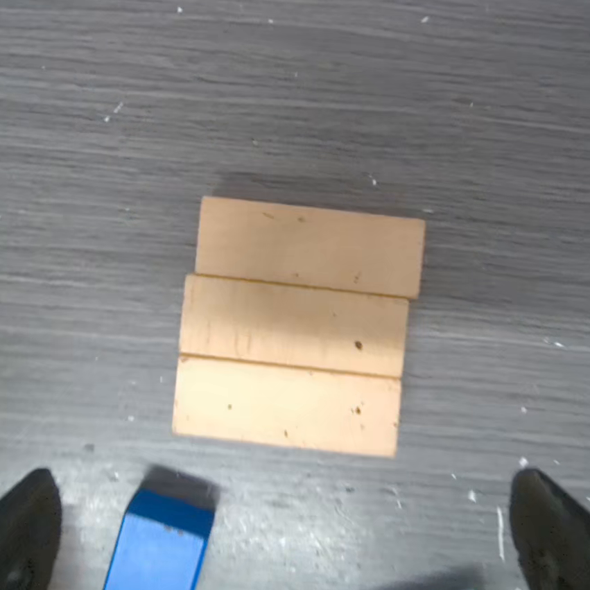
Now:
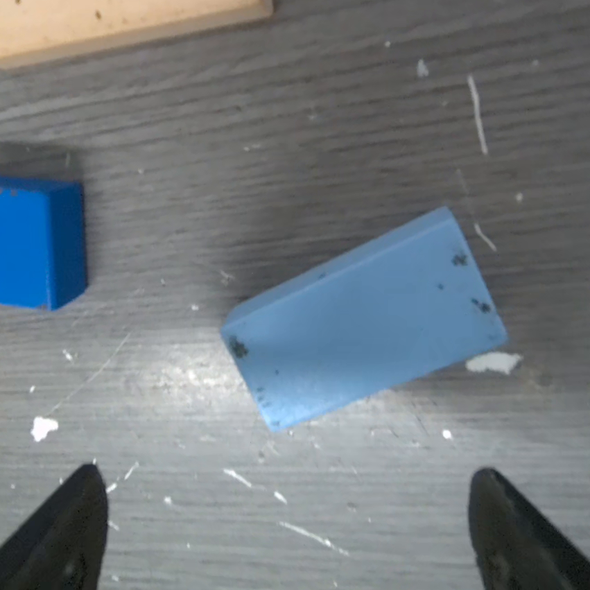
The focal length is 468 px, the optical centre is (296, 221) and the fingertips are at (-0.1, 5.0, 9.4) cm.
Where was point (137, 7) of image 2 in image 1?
[315, 437]
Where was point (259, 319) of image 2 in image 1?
out of view
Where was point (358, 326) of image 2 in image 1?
out of view
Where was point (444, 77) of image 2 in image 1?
[484, 505]
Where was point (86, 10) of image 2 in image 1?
[278, 428]
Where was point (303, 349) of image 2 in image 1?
out of view
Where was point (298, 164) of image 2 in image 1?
[380, 536]
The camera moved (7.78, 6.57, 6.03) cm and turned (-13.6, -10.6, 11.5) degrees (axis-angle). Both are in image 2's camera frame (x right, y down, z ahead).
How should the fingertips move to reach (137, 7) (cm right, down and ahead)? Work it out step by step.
Same point in image 1: (315, 437)
Lens distortion: small, but non-square pixels can throw off triangulation
Depth by eye ≈ 9.8 cm
Right of the camera ≈ -3.3 cm
Down from the camera ≈ -4.2 cm
Offset = (right, down, depth) - fingertips = (-3.3, -4.2, 9.8) - (-0.1, 5.0, 9.4) = (-3.2, -9.2, 0.4) cm
Between the fingers? no
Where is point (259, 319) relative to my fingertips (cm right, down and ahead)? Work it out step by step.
Same point in image 1: out of view, so can't triangulate
Depth by eye ≈ 11.0 cm
Right of the camera = (x - centre x) * depth / focal length = (259 - 296) * 11.0 / 468 = -0.9 cm
Down from the camera = (y - centre y) * depth / focal length = (319 - 221) * 11.0 / 468 = 2.3 cm
Offset = (right, down, depth) - fingertips = (-0.9, 2.3, 11.0) - (-0.1, 5.0, 9.4) = (-0.8, -2.7, 1.6) cm
Between the fingers? no
